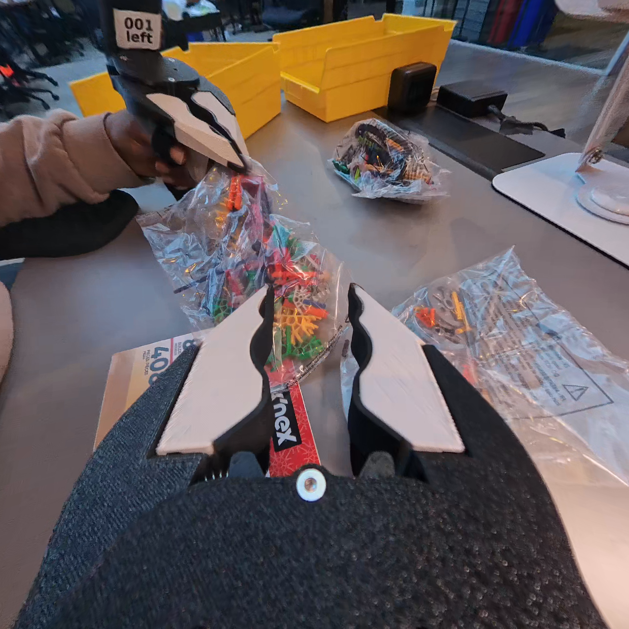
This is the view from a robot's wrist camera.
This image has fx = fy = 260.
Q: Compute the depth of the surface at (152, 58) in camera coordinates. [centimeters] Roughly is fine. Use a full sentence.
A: The range from the camera to the surface at (152, 58) is 25 cm.
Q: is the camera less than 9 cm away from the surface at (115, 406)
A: nope
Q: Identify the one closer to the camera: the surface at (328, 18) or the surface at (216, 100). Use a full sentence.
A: Comparing the surface at (328, 18) and the surface at (216, 100), the smaller distance from the camera belongs to the surface at (216, 100).
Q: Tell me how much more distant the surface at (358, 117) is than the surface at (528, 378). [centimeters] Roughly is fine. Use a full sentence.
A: With the surface at (528, 378) set to zero depth, the surface at (358, 117) sits at 36 cm.
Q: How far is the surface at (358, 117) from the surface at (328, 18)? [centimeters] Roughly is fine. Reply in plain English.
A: Straight-line distance, the surface at (358, 117) to the surface at (328, 18): 401 cm.
